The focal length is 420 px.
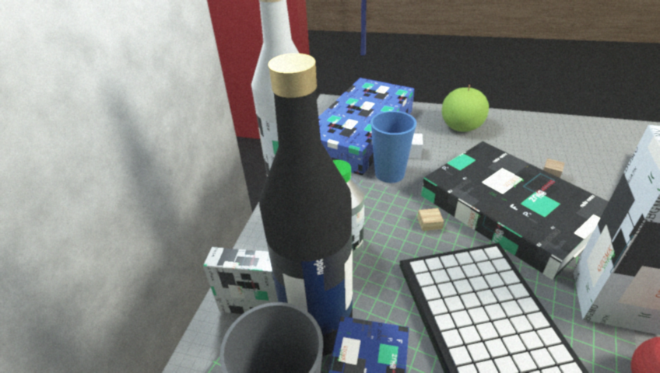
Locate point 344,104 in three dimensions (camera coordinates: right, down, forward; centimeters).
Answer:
(2.6, -14.7, 74.8)

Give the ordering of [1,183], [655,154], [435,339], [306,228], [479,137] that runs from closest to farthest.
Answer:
[306,228]
[655,154]
[435,339]
[1,183]
[479,137]

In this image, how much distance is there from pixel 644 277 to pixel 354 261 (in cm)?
29.8

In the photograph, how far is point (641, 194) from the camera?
1.203 feet

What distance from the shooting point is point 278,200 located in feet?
1.027

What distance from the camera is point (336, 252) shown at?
0.343m

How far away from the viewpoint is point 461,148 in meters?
0.715

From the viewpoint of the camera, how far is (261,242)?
56.4 centimetres

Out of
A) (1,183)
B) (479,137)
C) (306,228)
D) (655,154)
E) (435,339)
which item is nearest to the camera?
(306,228)

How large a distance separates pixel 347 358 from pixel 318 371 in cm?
4.5

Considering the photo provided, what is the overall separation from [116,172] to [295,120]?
0.479 meters

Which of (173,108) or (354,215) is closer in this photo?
(354,215)

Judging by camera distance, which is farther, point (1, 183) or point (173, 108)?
point (173, 108)

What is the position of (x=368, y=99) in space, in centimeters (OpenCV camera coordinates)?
(7.0, -15.9, 76.0)

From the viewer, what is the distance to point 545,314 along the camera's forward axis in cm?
44.4

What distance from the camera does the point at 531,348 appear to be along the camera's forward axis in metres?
0.413

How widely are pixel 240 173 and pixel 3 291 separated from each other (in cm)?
63.2

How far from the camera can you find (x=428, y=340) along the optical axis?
441mm

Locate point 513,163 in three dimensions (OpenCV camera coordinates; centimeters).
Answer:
(26.9, -3.4, 61.4)

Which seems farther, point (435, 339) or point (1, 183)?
point (1, 183)

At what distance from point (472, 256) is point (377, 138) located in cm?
20.7

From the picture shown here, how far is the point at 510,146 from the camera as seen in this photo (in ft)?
2.339

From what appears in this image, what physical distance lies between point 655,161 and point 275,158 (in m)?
0.317
